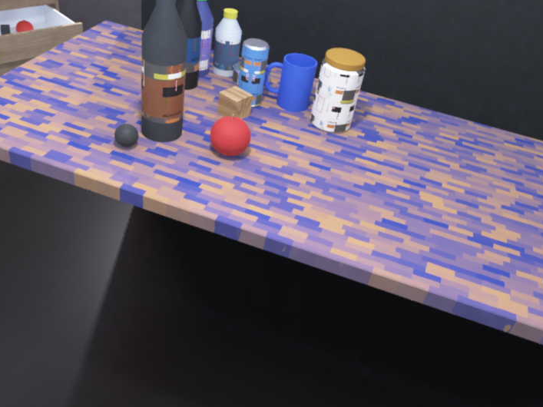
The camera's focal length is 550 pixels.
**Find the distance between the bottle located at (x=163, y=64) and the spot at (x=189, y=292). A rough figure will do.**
861 mm

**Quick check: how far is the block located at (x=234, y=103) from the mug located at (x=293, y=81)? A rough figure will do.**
141 mm

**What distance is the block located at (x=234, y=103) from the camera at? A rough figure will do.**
1073 mm

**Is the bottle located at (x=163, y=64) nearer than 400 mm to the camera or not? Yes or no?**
no

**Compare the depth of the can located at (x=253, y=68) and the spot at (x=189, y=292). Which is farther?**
the spot at (x=189, y=292)

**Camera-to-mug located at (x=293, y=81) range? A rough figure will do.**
1128 mm

